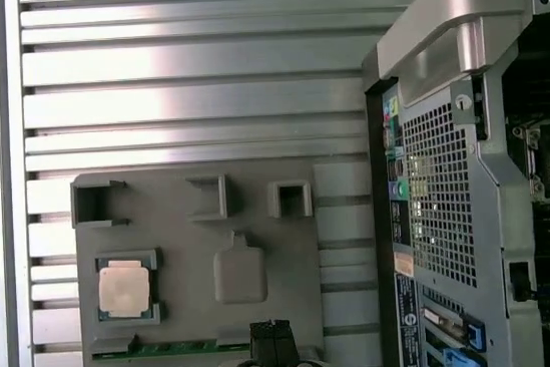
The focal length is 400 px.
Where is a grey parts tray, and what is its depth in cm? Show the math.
Pixel: (192, 255)
Opposite edges: (79, 287), (319, 269)
Apparent size = sqrt((319 - 79)^2 + (287 - 269)^2) = 241 px
Real size: about 21.8 cm
Depth = focal length * real size / apparent size = 400 * 21.8 / 241 = 36.2 cm
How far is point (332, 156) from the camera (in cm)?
37.2
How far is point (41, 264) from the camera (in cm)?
36.9
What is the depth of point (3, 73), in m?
0.373
